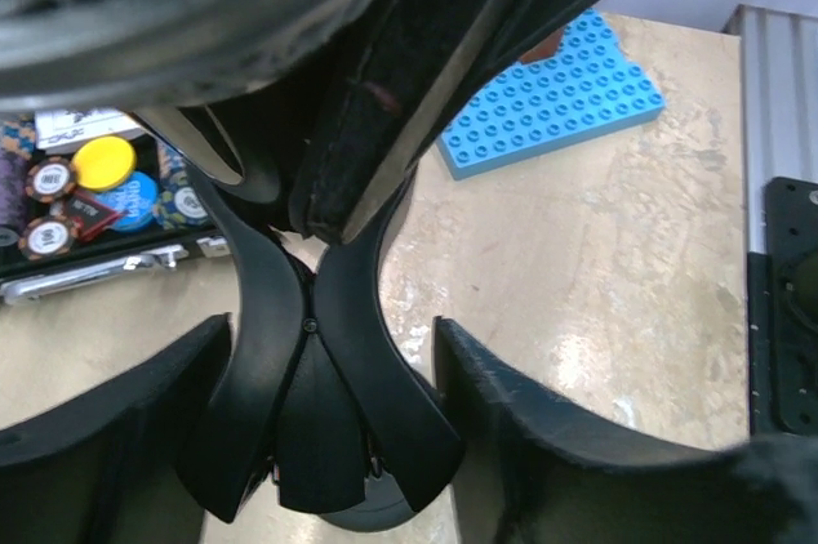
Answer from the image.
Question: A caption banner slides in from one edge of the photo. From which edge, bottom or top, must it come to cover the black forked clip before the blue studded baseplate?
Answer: bottom

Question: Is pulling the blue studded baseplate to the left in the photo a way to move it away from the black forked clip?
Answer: no

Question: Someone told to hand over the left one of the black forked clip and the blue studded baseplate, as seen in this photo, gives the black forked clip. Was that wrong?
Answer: no

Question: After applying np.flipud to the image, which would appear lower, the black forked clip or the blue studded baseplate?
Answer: the blue studded baseplate

